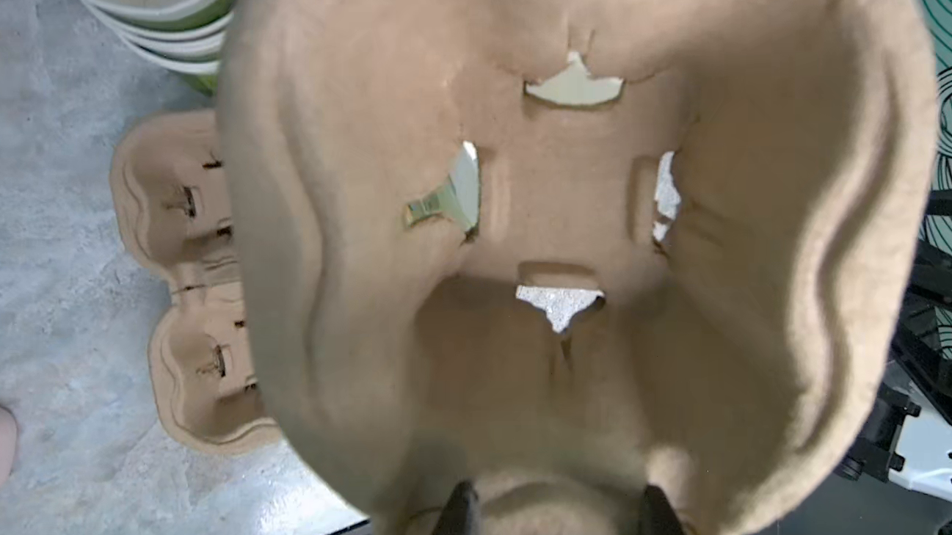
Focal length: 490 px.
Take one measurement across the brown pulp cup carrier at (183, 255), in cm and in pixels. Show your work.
Real size ≈ 21.2 cm
Endpoints: (155, 116), (224, 453)
Size in the image = sqrt((224 - 155)^2 + (453 - 116)^2) = 344 px
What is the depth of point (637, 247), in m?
0.12
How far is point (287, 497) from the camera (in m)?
0.40
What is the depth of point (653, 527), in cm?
8.1
